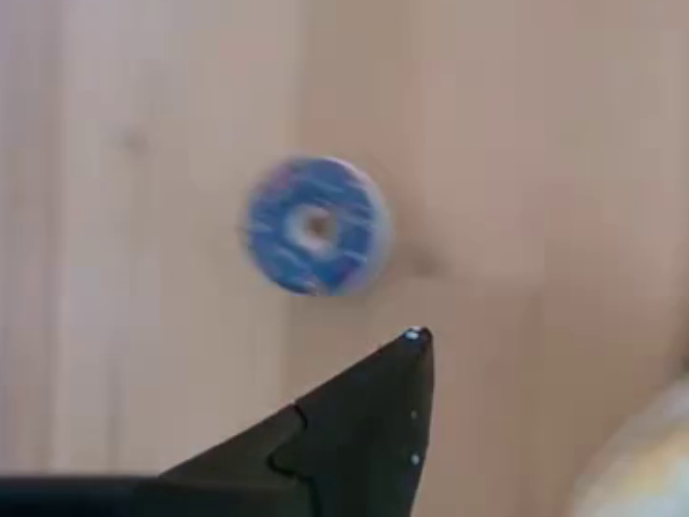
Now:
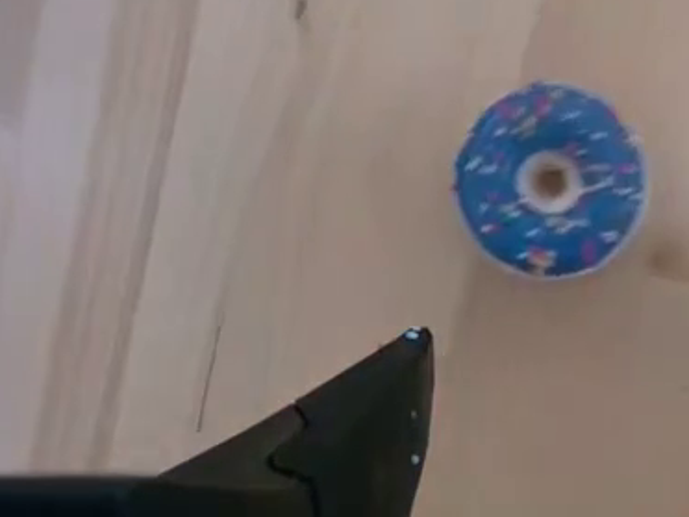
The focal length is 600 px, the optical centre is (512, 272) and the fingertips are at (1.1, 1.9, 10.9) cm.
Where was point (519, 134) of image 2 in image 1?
[281, 198]
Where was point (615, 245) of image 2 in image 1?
[367, 262]
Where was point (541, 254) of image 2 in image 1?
[315, 280]
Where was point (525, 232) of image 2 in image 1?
[300, 266]
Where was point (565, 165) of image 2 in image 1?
[324, 214]
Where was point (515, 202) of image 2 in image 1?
[288, 245]
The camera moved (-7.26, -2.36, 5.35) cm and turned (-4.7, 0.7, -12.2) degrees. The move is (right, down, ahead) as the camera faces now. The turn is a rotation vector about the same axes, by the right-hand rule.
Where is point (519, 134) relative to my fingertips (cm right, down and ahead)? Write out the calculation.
Match in image 1: (281, 198)
Lens distortion: small
Corrected for the turn = (281, 198) rotated by (4.7, -0.7, 12.2) degrees = (295, 98)
Disparity in x = 295 − 519 = -224 px
Pixels from centre = 295 − 512 = -217 px
Depth = (focal length × move right − pixels from centre × move ahead) ÷ disparity = (600 × (-7.26) − (-217) × 5.35) ÷ (-224) = (-4356 − (-1160.95)) ÷ (-224) = -3195.05 ÷ (-224) = 14.3 cm
Right of the camera = (x − centre x) × depth ÷ focal length = (519 − 512) × 14.3 ÷ 600 = 0.2 cm
Down from the camera = (y − centre y) × depth ÷ focal length = (134 − 272) × 14.3 ÷ 600 = -3.3 cm
Offset = (right, down, depth) − fingertips = (0.2, -3.3, 14.3) − (1.1, 1.9, 10.9) = (-0.9, -5.2, 3.4) cm
Between the fingers? no
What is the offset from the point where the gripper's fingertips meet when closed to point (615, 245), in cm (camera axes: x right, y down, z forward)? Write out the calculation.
Match in image 1: (367, 262)
Lens distortion: small
Corrected for the turn = (367, 262) rotated by (4.7, -0.7, 12.2) degrees = (369, 181)
Disparity in x = 369 − 615 = -246 px
Pixels from centre = 369 − 512 = -143 px
Depth = (focal length × move right − pixels from centre × move ahead) ÷ disparity = (600 × (-7.26) − (-143) × 5.35) ÷ (-246) = (-4356 − (-765.05)) ÷ (-246) = -3590.95 ÷ (-246) = 14.6 cm
Right of the camera = (x − centre x) × depth ÷ focal length = (615 − 512) × 14.6 ÷ 600 = 2.5 cm
Down from the camera = (y − centre y) × depth ÷ focal length = (245 − 272) × 14.6 ÷ 600 = -0.7 cm
Offset = (right, down, depth) − fingertips = (2.5, -0.7, 14.6) − (1.1, 1.9, 10.9) = (1.4, -2.6, 3.7) cm
Between the fingers? no
